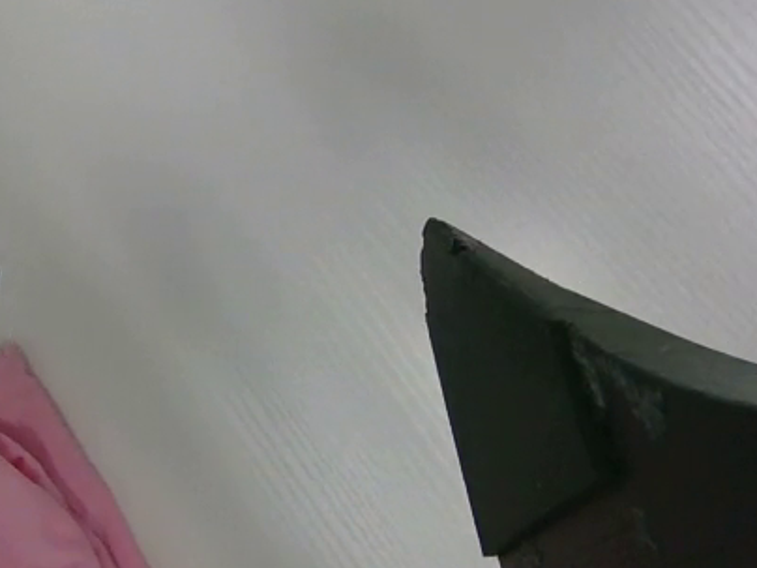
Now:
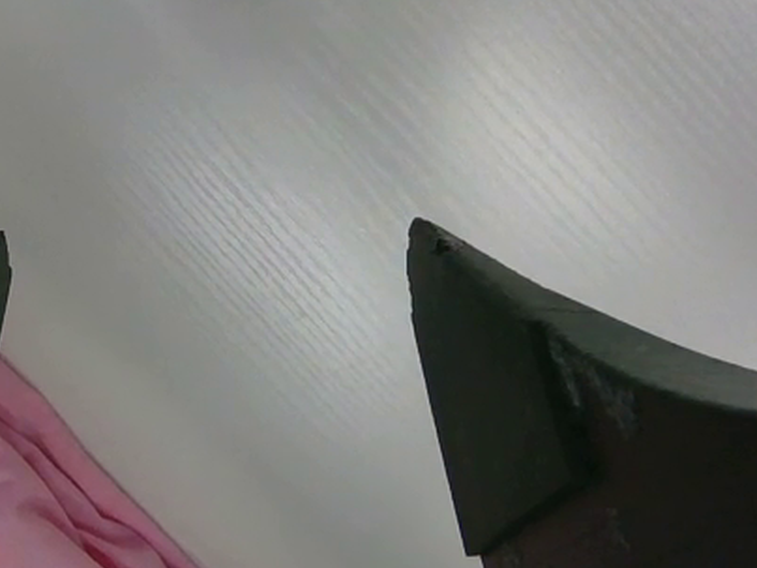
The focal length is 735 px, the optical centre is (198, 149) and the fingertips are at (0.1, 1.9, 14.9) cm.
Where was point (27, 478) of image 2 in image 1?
[92, 567]
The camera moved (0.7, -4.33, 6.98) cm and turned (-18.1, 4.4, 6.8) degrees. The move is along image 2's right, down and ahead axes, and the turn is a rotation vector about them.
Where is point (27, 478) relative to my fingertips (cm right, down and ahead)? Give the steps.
Match in image 1: (92, 567)
Lens distortion: small
Without the rotation = (92, 567) rotated by (18.1, -4.4, -6.8) degrees = (81, 313)
Shift in y = 313 − 478 = -165 px
Pixels from centre = 313 − 149 = 164 px
Depth = (focal length × move down − pixels from centre × move ahead) ÷ shift = (735 × (-4.33) − 164 × 6.98) ÷ (-165) = (-3182.55 − 1144.72) ÷ (-165) = -4327.27 ÷ (-165) = 26.2 cm
Right of the camera ≈ -6.2 cm
Down from the camera ≈ 11.9 cm
Offset = (right, down, depth) − fingertips = (-6.2, 11.9, 26.2) − (0.1, 1.9, 14.9) = (-6.3, 10.0, 11.3) cm
Would closing now pinch that exact spot? no
